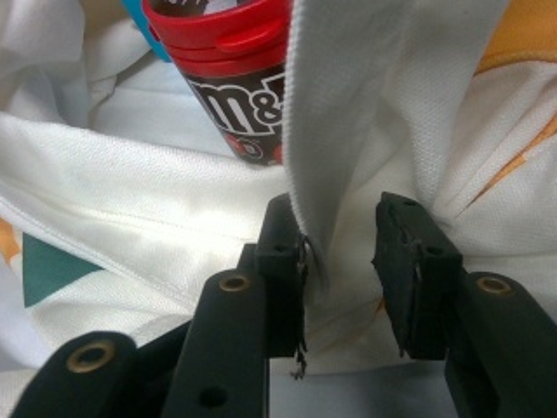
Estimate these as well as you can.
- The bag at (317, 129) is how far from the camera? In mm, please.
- Roughly 69 mm
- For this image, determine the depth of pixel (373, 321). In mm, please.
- Roughly 108 mm
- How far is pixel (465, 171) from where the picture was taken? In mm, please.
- Roughly 101 mm
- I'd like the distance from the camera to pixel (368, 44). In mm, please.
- Roughly 66 mm
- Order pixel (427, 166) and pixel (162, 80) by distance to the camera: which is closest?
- Pixel (427, 166)
